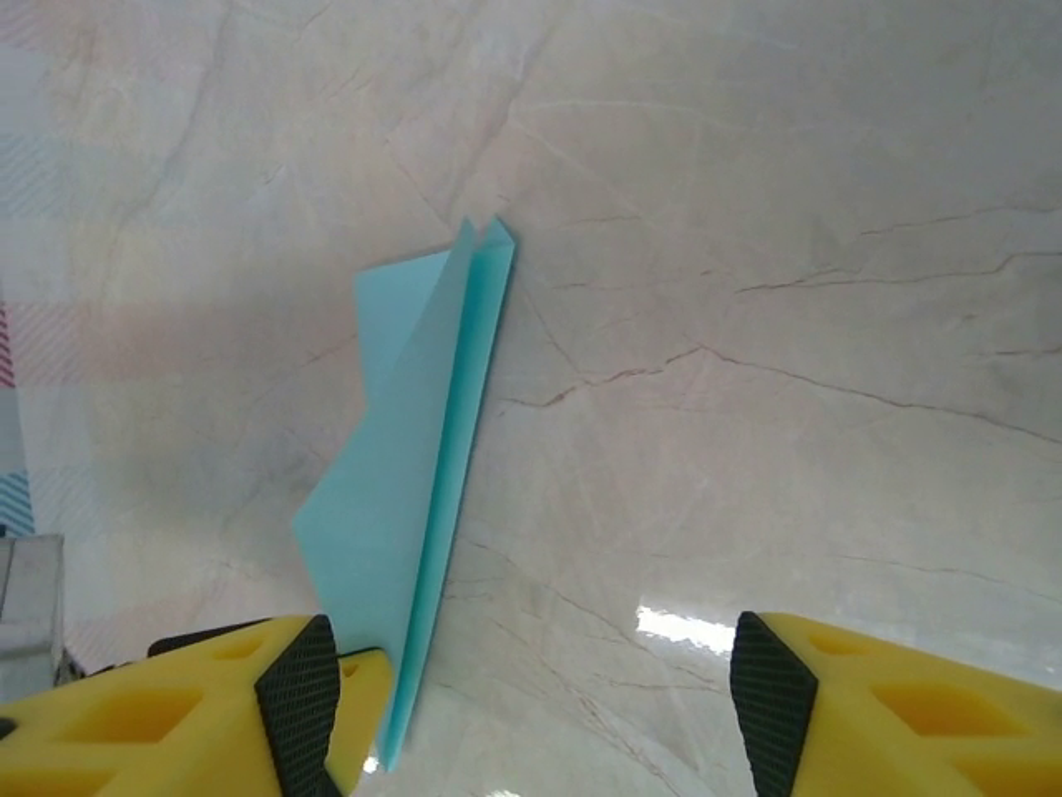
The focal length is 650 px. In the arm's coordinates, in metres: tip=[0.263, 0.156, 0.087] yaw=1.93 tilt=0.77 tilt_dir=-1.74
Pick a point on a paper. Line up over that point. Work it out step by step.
Paper: at (377, 522)
Spot straight below the gripper: (750, 522)
Offset right in the image ≈ -0.101 m
Offset up in the image ≈ -0.010 m
Image right, in the arm's axes = (cos(yaw), sin(yaw)) = (cos(1.93), sin(1.93)) = (-0.352, 0.936)
Image up, in the arm's axes = (-sin(yaw), cos(yaw)) = (-0.936, -0.352)
Move = offset right × image right + offset up × image up = -0.101 × (-0.352, 0.936) + (-0.010) × (-0.936, -0.352) = (0.045, -0.091) m
New position = tip + move = (0.263, 0.156) + (0.045, -0.091) = (0.308, 0.065) m
Length of the move = √(0.045² + (-0.091)²) = 0.102 m
Already lined up (within 0.02 m)? 0.102 ≥ 0.02, so no
